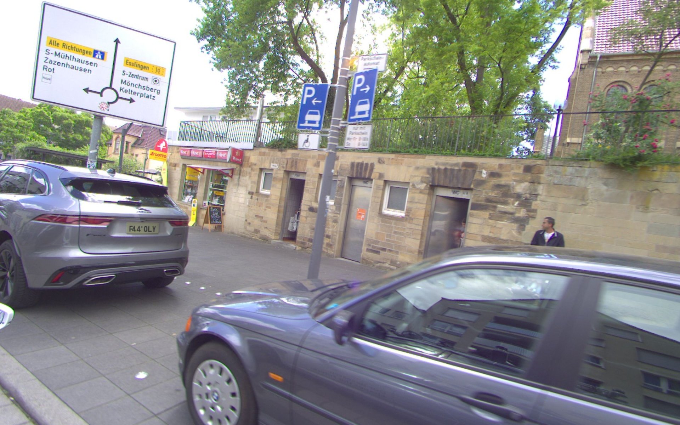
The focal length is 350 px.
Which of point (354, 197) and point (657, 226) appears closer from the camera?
point (657, 226)

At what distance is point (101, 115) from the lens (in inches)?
372

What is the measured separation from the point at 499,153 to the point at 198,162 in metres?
12.4

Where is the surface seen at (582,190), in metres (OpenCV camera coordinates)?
(4.65, -0.59, 6.76)

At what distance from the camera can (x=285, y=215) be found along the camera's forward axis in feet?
39.8

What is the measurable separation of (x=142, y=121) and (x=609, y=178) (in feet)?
32.1

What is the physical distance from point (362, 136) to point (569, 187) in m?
4.94

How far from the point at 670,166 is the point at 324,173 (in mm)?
7925

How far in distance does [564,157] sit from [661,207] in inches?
70.2

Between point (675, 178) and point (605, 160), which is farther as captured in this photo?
point (605, 160)

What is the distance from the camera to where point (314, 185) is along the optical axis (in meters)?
11.0

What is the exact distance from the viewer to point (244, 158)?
13.3 m

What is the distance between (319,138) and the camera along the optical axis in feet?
15.5

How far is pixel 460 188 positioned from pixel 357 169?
2.98m

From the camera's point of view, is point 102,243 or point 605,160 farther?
point 605,160

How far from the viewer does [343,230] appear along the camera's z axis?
1045 centimetres

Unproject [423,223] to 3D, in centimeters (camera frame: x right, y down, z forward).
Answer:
(204, 3, 873)

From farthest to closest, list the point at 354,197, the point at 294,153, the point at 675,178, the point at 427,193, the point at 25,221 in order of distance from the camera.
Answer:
the point at 294,153
the point at 354,197
the point at 427,193
the point at 675,178
the point at 25,221

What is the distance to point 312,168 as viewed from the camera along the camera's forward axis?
11145 millimetres

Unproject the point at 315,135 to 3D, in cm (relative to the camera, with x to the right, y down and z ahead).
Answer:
(-35, -113, 475)

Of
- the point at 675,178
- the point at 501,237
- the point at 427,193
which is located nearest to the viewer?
the point at 675,178

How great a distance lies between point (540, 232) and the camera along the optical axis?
267 inches

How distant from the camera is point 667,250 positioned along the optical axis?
5.98 meters
